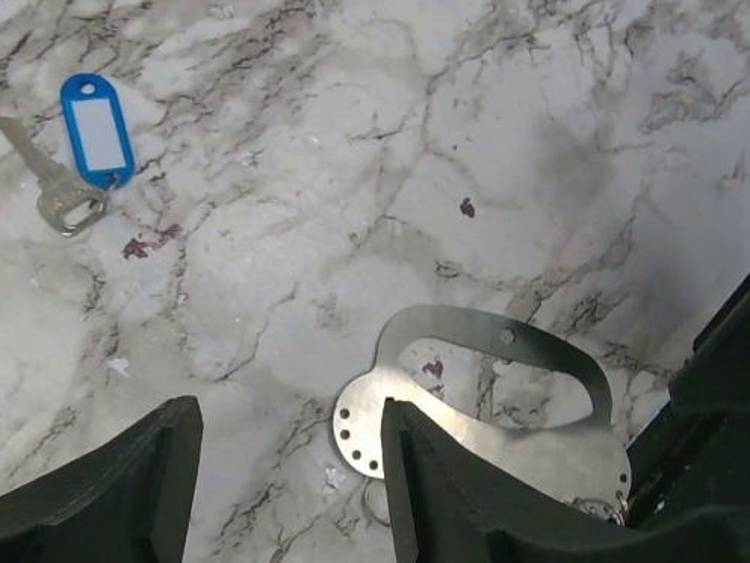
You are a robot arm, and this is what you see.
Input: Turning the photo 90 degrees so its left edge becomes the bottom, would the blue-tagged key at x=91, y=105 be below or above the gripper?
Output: Below.
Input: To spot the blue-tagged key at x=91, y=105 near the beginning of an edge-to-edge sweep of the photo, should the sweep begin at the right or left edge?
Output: Left.
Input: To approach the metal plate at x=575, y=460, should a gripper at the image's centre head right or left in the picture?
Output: Right.
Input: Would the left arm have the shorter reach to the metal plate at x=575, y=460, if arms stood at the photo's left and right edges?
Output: No.
